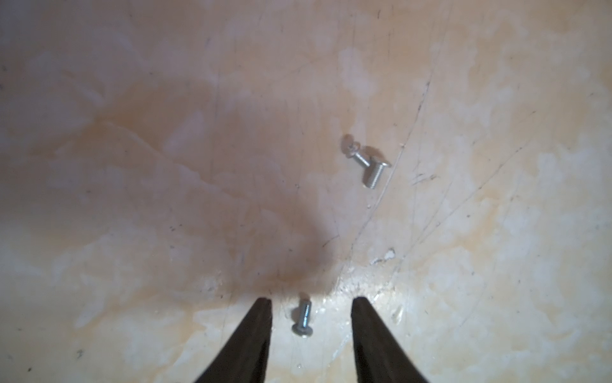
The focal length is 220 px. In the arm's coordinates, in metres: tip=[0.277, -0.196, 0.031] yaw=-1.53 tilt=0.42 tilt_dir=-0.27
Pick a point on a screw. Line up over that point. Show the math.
Screw: pixel (302, 330)
Spot straight below the gripper: (303, 284)
Gap right in the image ≈ -0.001 m
Gap up in the image ≈ -0.024 m
Image right, in the arm's axes = (cos(yaw), sin(yaw)) = (cos(-1.53), sin(-1.53)) = (0.041, -0.999)
Image up, in the arm's axes = (-sin(yaw), cos(yaw)) = (0.999, 0.041)
Move = gap right × image right + gap up × image up = -0.001 × (0.041, -0.999) + (-0.024) × (0.999, 0.041) = (-0.024, 0.000) m
Goal = tip + move = (0.277, -0.196) + (-0.024, 0.000) = (0.253, -0.196) m
Length of the move = √((-0.024)² + 0.000²) = 0.024 m
Already lined up (within 0.02 m)? 0.024 ≥ 0.02, so no
